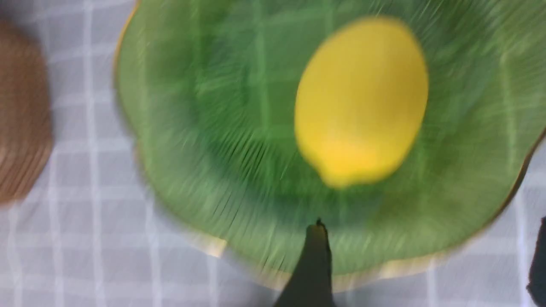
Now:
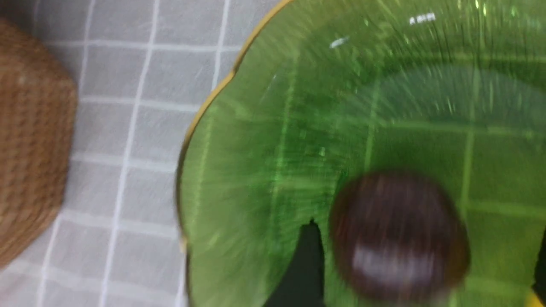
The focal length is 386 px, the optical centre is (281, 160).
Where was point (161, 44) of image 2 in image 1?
[95, 3]
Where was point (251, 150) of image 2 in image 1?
[172, 67]
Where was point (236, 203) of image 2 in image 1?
[170, 109]
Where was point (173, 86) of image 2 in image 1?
[110, 33]
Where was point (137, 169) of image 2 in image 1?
[98, 104]
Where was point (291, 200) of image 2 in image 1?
[210, 99]
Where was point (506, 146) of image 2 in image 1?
[350, 19]
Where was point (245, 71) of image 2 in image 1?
[148, 4]
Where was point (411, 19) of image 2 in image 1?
out of view
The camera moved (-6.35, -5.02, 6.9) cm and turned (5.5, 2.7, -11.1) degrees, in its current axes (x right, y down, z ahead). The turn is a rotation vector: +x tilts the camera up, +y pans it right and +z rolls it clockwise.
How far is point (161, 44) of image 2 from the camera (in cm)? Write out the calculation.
Same point in image 1: (95, 3)
Lens distortion: small
Without the rotation = (95, 3) rotated by (-5.5, -2.7, 11.1) degrees = (110, 8)
Shift in x = 110 - 161 = -51 px
Pixels from centre = 110 - 281 = -171 px
Depth = (focal length * move right - pixels from centre * move ahead) / shift = (386 * (-6.35) - (-171) * 6.9) / (-51) = (-2451.1 - (-1179.9)) / (-51) = -1271.2 / (-51) = 24.9 cm
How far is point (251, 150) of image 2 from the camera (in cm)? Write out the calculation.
Same point in image 1: (172, 67)
Lens distortion: small
Without the rotation = (172, 67) rotated by (-5.5, -2.7, 11.1) degrees = (171, 84)
Shift in x = 171 - 251 = -80 px
Pixels from centre = 171 - 281 = -110 px
Depth = (focal length * move right - pixels from centre * move ahead) / shift = (386 * (-6.35) - (-110) * 6.9) / (-80) = (-2451.1 - (-759)) / (-80) = -1692.1 / (-80) = 21.2 cm
